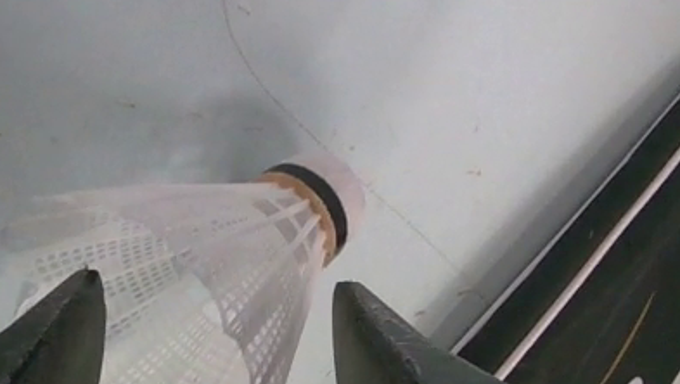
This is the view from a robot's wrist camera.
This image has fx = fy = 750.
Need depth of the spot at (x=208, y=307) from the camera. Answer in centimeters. 14.7 cm
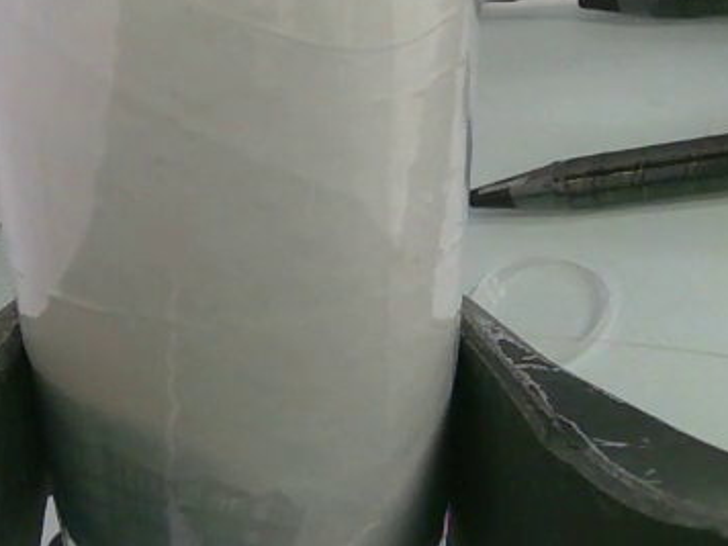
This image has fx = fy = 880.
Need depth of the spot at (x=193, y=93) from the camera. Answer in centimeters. 8.3 cm
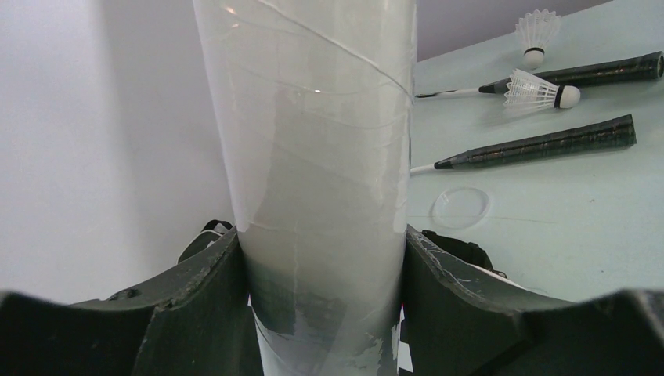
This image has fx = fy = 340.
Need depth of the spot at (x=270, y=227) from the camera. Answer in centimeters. 9.7 cm
